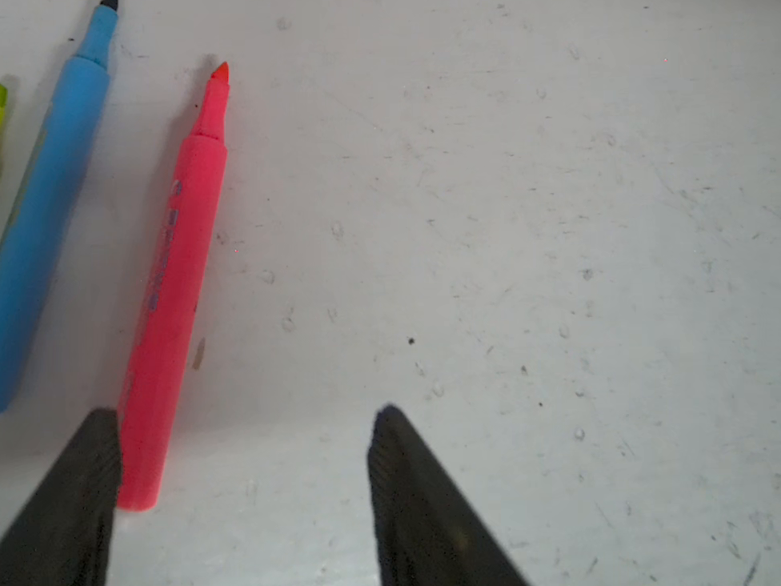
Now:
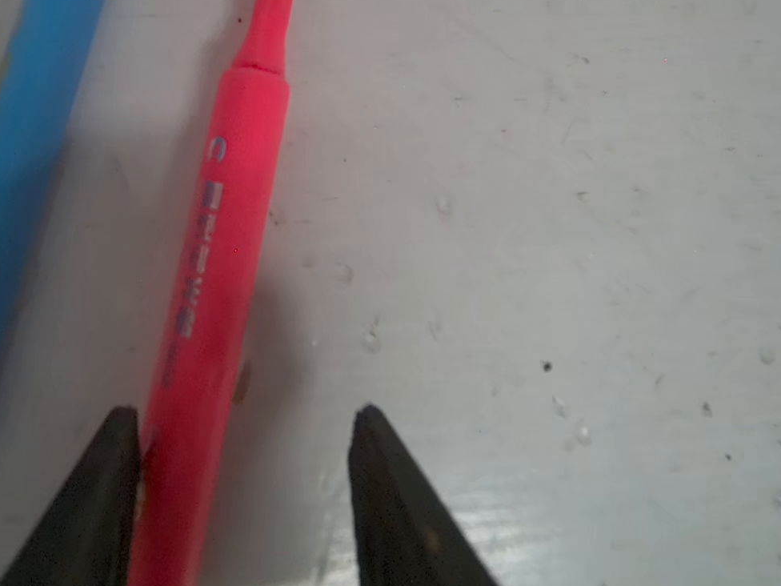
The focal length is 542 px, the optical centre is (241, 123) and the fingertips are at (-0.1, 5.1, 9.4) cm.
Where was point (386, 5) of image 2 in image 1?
[295, 95]
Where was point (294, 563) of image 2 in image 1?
[232, 483]
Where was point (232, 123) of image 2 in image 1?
[188, 173]
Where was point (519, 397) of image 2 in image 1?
[392, 362]
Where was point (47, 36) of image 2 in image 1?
[70, 117]
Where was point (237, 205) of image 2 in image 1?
[191, 230]
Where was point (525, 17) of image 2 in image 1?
[390, 102]
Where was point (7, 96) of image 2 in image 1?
[43, 156]
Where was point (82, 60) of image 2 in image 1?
[90, 133]
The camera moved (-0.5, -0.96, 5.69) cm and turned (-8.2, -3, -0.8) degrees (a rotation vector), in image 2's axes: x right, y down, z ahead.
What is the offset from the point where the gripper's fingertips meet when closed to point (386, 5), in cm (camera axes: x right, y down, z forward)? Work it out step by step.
Match in image 1: (295, 95)
Lens distortion: small
With the camera's turn undone = (295, 95) rotated by (8.2, 3, 0.8) degrees = (326, 17)
Shift in x = 326 − 386 = -60 px
Pixels from centre = 326 − 241 = 85 px
Depth = (focal length × move right − pixels from centre × move ahead) ÷ shift = (542 × (-0.5) − 85 × 5.69) ÷ (-60) = (-271 − 483.65) ÷ (-60) = -754.65 ÷ (-60) = 12.6 cm
Right of the camera = (x − centre x) × depth ÷ focal length = (386 − 241) × 12.6 ÷ 542 = 3.4 cm
Down from the camera = (y − centre y) × depth ÷ focal length = (5 − 123) × 12.6 ÷ 542 = -2.7 cm
Offset = (right, down, depth) − fingertips = (3.4, -2.7, 12.6) − (-0.1, 5.1, 9.4) = (3.5, -7.8, 3.2) cm
Between the fingers? no
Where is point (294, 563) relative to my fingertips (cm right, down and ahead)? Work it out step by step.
Match in image 1: (232, 483)
Lens distortion: small
With the camera's turn undone = (232, 483) rotated by (8.2, 3, 0.8) degrees = (256, 380)
Shift in y = 380 − 563 = -183 px
Pixels from centre = 380 − 123 = 257 px
Depth = (focal length × move down − pixels from centre × move ahead) ÷ shift = (542 × (-0.96) − 257 × 5.69) ÷ (-183) = (-520.32 − 1462.33) ÷ (-183) = -1982.65 ÷ (-183) = 10.8 cm
Right of the camera ≈ 1.0 cm
Down from the camera ≈ 8.2 cm
Offset = (right, down, depth) − fingertips = (1.0, 8.2, 10.8) − (-0.1, 5.1, 9.4) = (1.1, 3.1, 1.4) cm
Between the fingers? no
